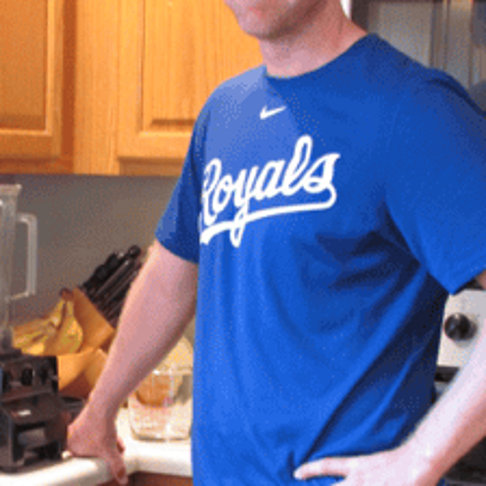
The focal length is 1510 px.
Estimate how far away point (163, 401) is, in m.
2.605
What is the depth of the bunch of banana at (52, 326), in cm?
277.0
